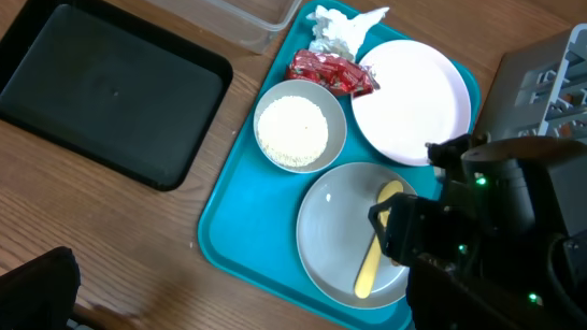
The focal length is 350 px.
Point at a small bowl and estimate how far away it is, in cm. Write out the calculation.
Pixel: (301, 88)
Endpoints: (300, 80), (300, 172)
Size in pixels = 172 - 80 = 92 px
Physical size ≈ 12.0 cm
Depth = focal length · physical size / size in pixels = 350 · 12.0 / 92 = 45.7 cm
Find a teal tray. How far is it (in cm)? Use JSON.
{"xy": [246, 228], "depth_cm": 45.1}
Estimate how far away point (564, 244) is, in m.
0.210
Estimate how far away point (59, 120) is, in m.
0.443
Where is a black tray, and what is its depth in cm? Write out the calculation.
Pixel: (90, 77)
Endpoints: (3, 37), (205, 132)
Size in pixels = √((205 - 3)² + (132 - 37)²) = 223 px
Physical size ≈ 27.3 cm
Depth = focal length · physical size / size in pixels = 350 · 27.3 / 223 = 42.8 cm
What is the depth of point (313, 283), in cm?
44.9
